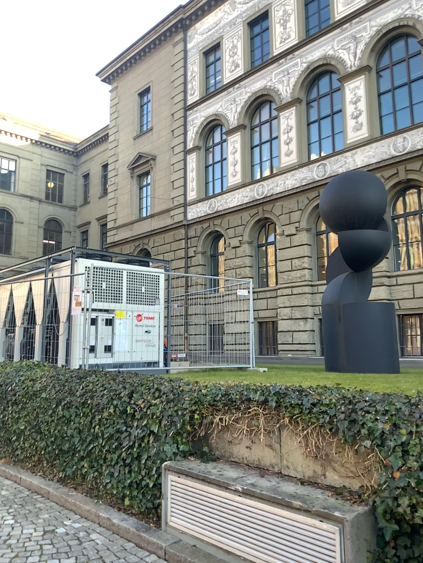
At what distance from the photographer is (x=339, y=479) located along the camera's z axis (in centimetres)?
305

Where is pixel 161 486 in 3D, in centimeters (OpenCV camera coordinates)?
(-41, 175, 387)

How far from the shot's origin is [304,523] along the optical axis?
2.82 metres

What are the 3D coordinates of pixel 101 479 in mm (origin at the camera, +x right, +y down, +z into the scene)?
(-1064, 1991, 4559)

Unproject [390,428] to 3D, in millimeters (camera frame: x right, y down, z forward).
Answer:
(1060, 908, 2764)

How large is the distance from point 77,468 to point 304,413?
2843 millimetres

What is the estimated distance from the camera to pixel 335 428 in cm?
308

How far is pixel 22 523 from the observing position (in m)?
4.03

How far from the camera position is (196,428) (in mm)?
3965

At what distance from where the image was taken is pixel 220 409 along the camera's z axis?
3.87 meters

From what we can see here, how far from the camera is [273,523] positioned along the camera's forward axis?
297 cm

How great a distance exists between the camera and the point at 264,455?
3561 millimetres

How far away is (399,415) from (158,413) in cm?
223

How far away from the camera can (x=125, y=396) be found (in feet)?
15.6
